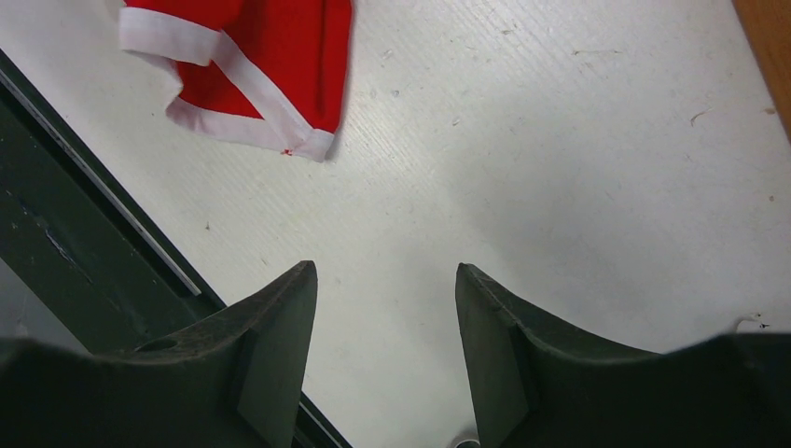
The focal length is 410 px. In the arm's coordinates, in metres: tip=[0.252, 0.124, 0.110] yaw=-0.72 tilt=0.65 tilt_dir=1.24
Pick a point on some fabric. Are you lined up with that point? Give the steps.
Fabric: at (254, 53)
Spot straight below the gripper: (434, 207)
Gap right in the picture ~ -0.112 m
Gap up in the picture ~ 0.090 m
Picture right, in the arm's axes = (cos(yaw), sin(yaw)) = (cos(-0.72), sin(-0.72)) = (0.752, -0.659)
Picture up, in the arm's axes = (-sin(yaw), cos(yaw)) = (0.659, 0.752)
Move = gap right * picture right + gap up * picture up = -0.112 * (0.752, -0.659) + 0.090 * (0.659, 0.752) = (-0.025, 0.141) m
Target = tip + move = (0.252, 0.124) + (-0.025, 0.141) = (0.227, 0.265) m
Length of the move = sqrt((-0.025)**2 + 0.141**2) = 0.143 m
Lined up (within 0.02 m)? 0.143 >= 0.02, so no
